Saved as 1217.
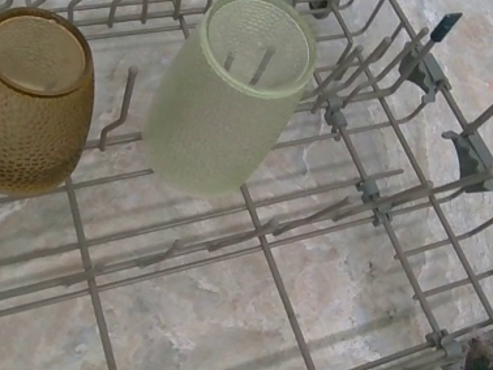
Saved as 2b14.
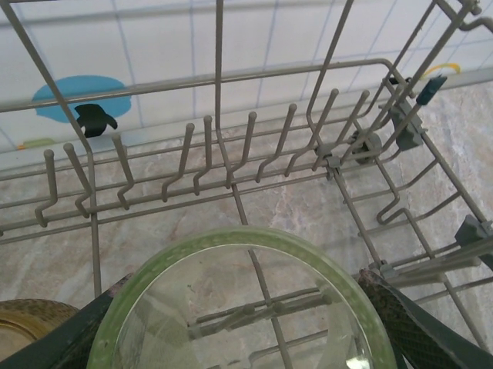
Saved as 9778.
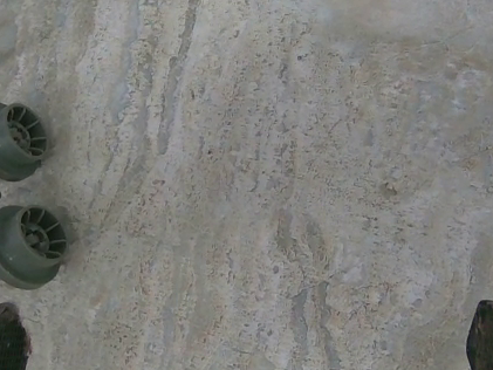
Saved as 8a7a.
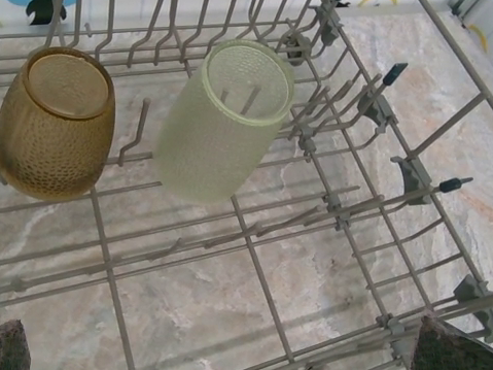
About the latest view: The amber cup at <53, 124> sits 20.8 cm from the camera.
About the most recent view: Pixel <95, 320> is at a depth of 29.1 cm.
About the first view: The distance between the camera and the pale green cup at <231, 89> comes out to 23.2 cm.
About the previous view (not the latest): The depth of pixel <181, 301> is 18.8 cm.
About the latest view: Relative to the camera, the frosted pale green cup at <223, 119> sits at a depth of 23.1 cm.
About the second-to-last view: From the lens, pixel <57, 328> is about 20.3 cm away.
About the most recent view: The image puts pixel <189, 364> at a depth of 29.5 cm.
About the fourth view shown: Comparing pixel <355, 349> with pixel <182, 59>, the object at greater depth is pixel <182, 59>.
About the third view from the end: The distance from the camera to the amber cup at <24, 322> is 9.6 cm.
